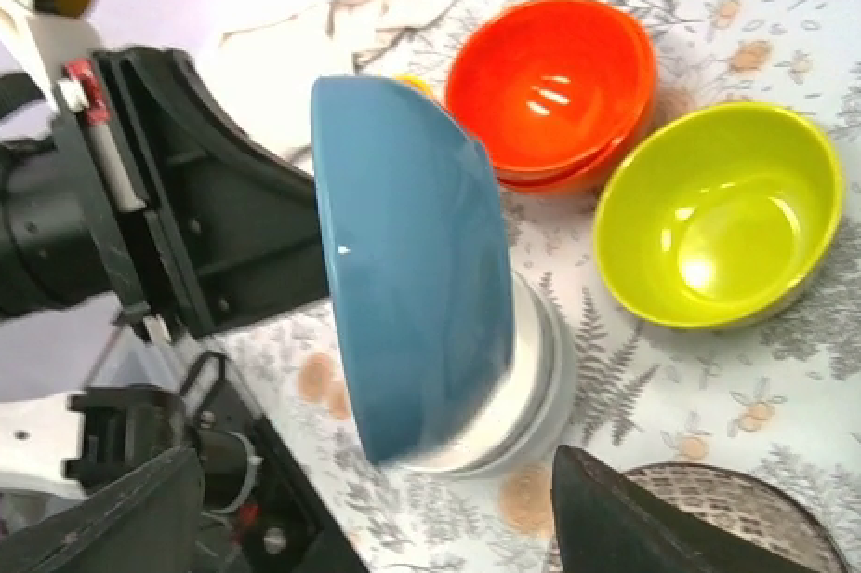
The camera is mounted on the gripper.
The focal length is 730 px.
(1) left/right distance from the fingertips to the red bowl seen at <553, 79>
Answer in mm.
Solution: Something like 101 mm to the right.
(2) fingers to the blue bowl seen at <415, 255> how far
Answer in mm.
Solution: About 49 mm from the blue bowl seen at <415, 255>.
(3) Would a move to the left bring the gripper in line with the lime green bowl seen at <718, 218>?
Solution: no
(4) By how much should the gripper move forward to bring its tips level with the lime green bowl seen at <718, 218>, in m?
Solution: Something like 0.224 m.
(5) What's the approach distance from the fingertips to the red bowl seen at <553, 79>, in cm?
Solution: 32.5 cm more.
